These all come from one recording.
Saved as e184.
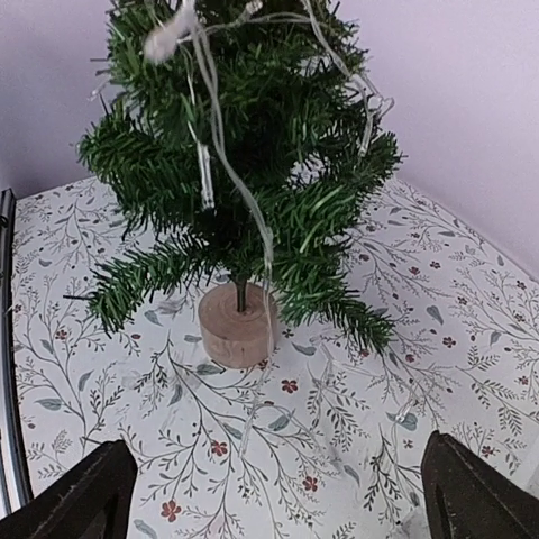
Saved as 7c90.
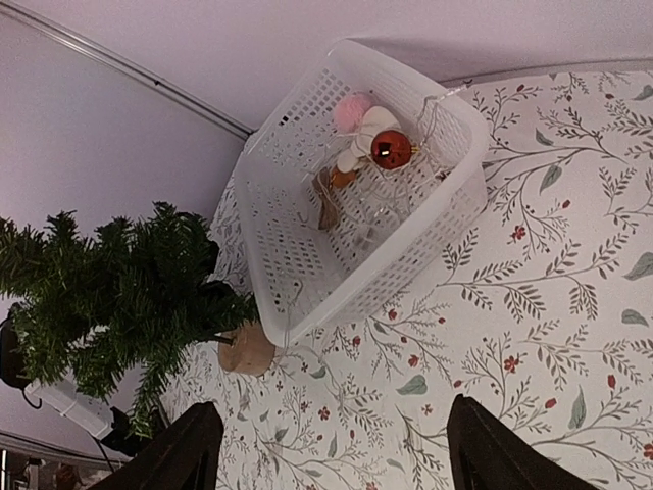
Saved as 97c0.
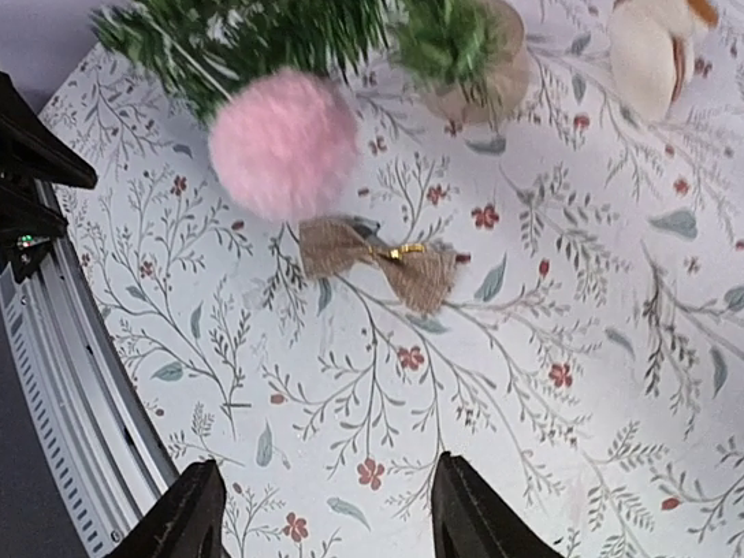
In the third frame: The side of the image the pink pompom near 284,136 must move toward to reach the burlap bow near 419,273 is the right.
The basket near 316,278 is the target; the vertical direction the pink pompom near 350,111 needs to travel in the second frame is down.
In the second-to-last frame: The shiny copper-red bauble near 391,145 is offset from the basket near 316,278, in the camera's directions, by 3 inches to the right, 6 inches up and 1 inch back.
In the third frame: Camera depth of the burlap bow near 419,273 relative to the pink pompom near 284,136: farther.
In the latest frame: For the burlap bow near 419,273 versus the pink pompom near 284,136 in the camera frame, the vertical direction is down.
